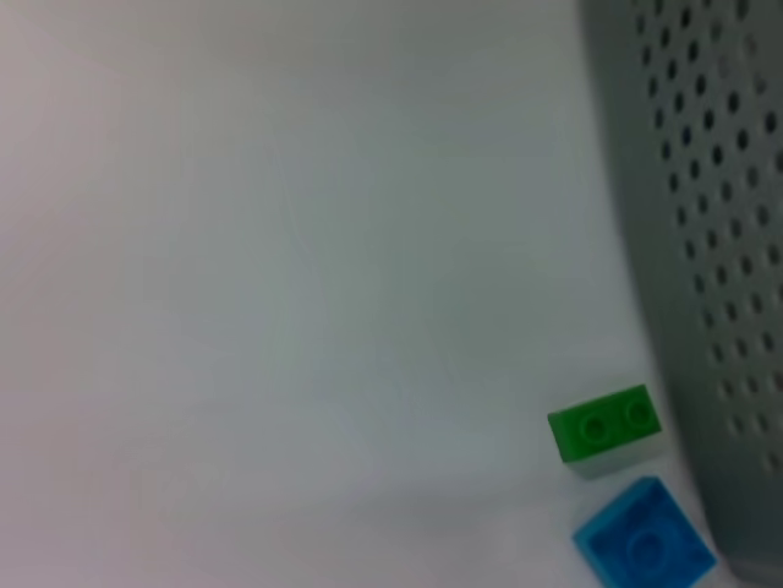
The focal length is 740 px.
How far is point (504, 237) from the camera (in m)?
0.250
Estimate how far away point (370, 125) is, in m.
0.247
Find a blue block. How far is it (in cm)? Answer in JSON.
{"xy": [640, 544], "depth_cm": 22.9}
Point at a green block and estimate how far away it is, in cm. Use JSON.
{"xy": [609, 422], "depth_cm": 23.3}
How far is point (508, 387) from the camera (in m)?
0.238
